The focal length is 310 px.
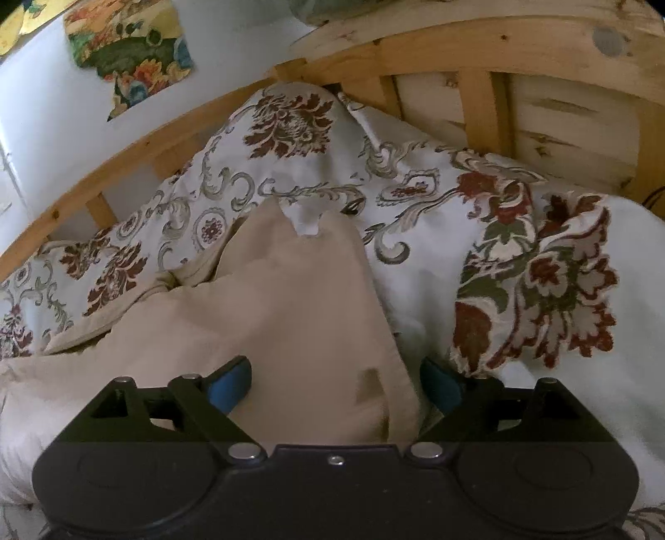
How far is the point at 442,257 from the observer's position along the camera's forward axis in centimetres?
16.0

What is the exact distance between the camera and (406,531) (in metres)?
0.04

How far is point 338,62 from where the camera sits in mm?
413

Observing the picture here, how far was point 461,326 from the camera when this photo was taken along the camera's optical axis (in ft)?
0.41

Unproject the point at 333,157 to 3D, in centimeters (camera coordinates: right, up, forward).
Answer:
(-0.4, 17.4, 39.2)

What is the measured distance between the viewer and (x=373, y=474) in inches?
1.95

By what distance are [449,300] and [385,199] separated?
149 mm

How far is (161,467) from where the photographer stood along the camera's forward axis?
4.5 centimetres

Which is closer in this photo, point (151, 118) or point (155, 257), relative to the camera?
point (155, 257)

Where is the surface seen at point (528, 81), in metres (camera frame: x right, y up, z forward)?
(0.175, 0.187, 0.196)

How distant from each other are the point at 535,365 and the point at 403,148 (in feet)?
0.91

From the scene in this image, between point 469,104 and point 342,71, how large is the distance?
26.2cm

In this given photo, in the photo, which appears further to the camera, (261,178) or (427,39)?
(261,178)

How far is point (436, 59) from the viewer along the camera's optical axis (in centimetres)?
25.2

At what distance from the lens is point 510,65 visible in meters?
0.18

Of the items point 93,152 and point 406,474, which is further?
point 93,152

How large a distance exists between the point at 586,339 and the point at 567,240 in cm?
4.2

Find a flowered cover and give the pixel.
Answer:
[415,187]
